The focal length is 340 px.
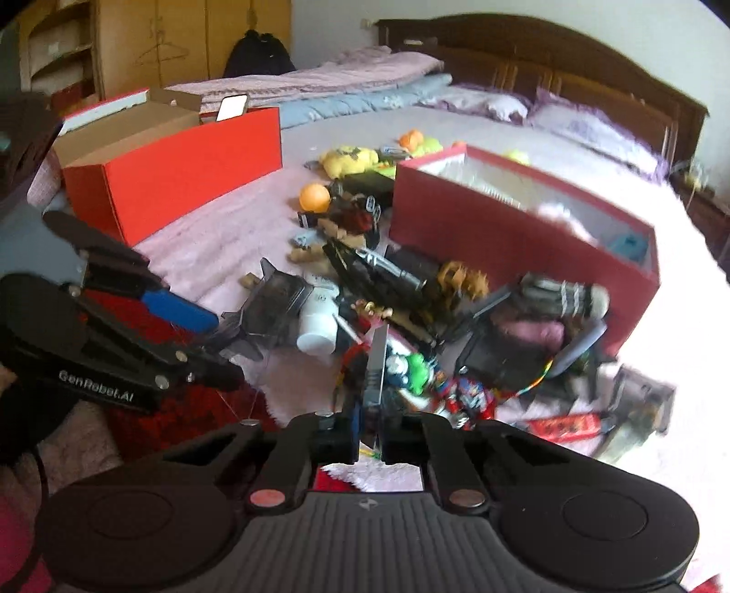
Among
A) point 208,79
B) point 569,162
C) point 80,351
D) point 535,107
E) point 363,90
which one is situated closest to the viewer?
point 80,351

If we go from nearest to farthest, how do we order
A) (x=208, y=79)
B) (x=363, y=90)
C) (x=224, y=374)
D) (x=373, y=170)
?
(x=224, y=374)
(x=373, y=170)
(x=363, y=90)
(x=208, y=79)

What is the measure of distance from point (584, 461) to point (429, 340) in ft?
0.63

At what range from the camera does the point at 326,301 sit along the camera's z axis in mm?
263

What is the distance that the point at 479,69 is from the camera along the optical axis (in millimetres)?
1469

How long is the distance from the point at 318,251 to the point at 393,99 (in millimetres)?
1291

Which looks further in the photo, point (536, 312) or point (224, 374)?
point (536, 312)

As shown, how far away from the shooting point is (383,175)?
18.89 inches

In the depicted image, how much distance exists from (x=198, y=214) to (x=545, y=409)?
1.558ft

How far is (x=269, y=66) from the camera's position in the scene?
6.446 ft

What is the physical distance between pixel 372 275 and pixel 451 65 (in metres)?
1.98

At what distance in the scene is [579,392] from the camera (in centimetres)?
23.1

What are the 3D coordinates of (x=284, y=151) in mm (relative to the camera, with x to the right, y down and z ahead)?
(-180, -363, 659)

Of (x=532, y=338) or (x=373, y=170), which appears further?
(x=373, y=170)

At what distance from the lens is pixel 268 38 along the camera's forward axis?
1.87 meters

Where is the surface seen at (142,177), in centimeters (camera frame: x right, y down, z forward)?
(-28.4, -17.9, 33.1)

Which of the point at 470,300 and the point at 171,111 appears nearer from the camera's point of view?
the point at 470,300

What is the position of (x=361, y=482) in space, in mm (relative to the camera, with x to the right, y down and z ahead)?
(-4, 95, 183)

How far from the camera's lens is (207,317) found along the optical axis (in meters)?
0.21

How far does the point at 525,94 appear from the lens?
1.41 metres

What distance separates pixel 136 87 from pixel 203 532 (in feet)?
8.26

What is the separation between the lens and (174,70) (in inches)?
61.04

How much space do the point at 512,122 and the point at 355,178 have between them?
3.963 feet
